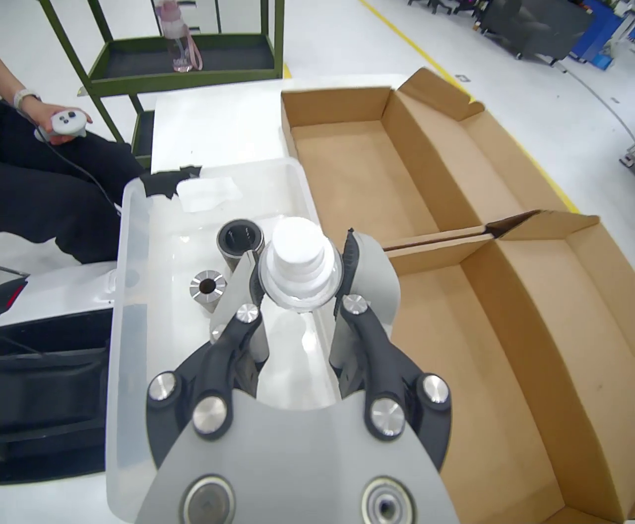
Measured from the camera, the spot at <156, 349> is 11 in away.
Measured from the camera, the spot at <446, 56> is 82 in away.
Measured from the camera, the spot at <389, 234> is 14 in away.
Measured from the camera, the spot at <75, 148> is 20 in away.
